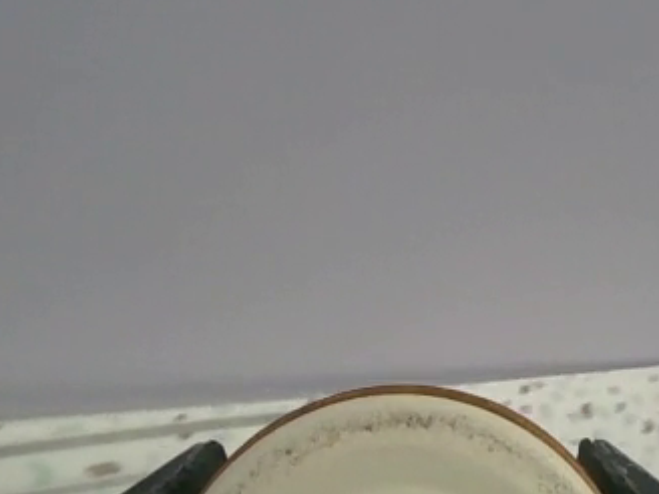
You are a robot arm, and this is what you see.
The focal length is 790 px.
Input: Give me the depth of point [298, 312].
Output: 539 mm.
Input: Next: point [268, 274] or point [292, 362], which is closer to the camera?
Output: Point [268, 274].
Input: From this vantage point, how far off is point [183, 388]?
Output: 572 mm.
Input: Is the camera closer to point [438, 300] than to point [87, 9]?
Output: No.
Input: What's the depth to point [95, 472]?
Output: 518 mm.
